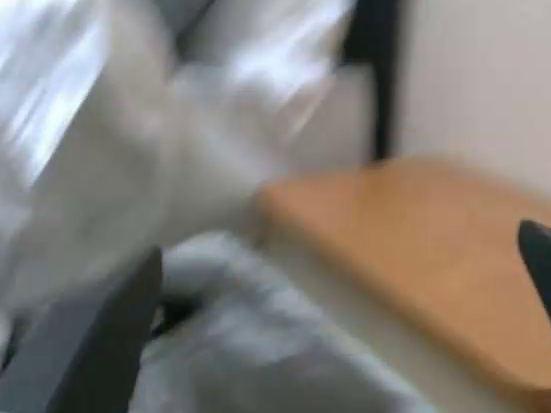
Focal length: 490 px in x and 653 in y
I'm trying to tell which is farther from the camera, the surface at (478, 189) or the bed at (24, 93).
The surface at (478, 189)
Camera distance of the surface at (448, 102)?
745 mm
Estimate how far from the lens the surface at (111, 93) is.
473 mm
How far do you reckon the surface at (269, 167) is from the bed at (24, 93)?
352 mm
